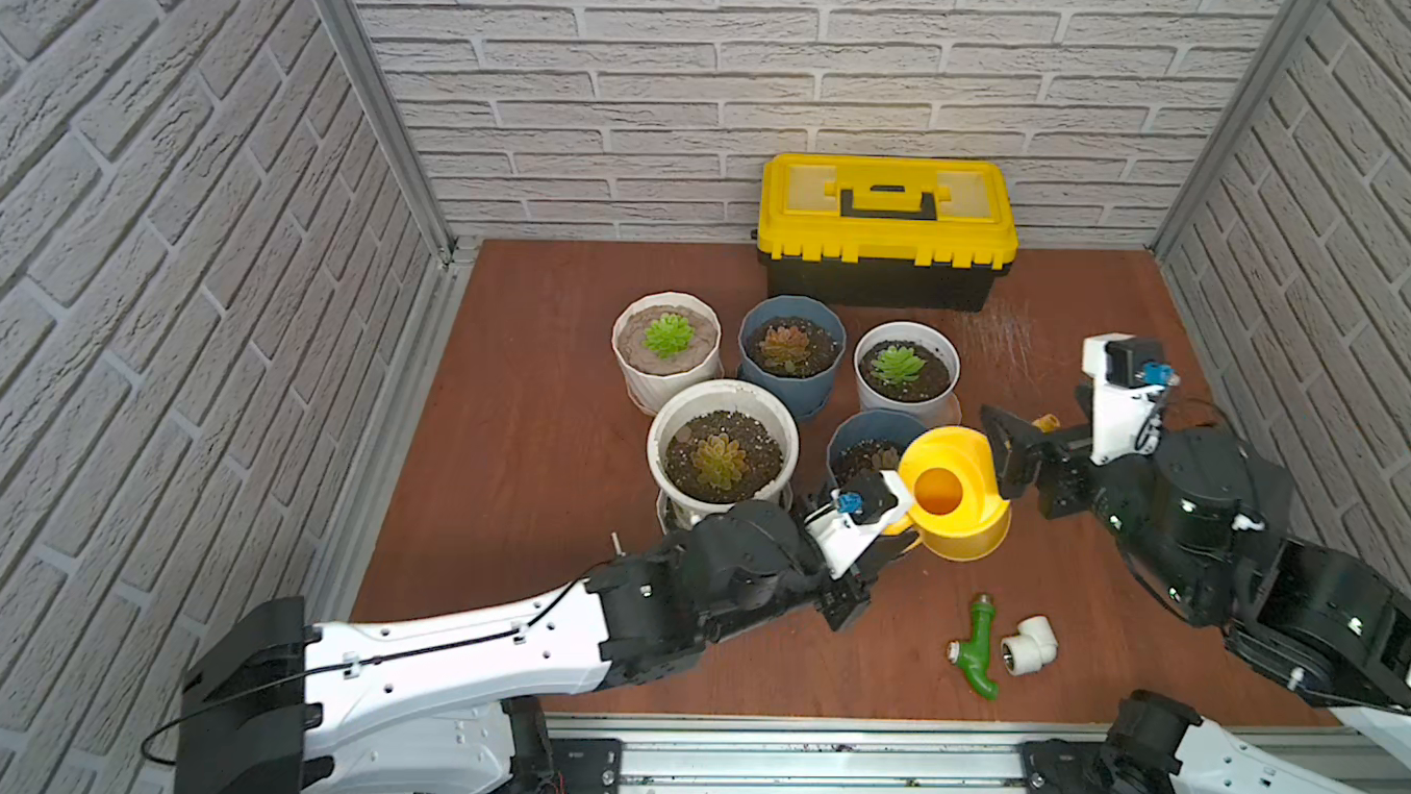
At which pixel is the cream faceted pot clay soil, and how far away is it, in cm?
(664, 342), 95.2 cm
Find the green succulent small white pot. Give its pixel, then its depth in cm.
(896, 365), 95.1 cm
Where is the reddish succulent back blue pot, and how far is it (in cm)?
(784, 346), 96.6 cm
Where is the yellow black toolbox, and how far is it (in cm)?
(876, 231), 101.9 cm
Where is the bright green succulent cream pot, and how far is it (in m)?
(670, 335), 0.953 m
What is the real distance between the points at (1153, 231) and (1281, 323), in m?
0.307
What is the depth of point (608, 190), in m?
1.187
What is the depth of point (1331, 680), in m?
0.427
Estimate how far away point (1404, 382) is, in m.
0.794
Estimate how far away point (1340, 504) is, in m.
0.884
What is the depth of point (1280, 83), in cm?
99.3
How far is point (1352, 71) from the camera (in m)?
0.871
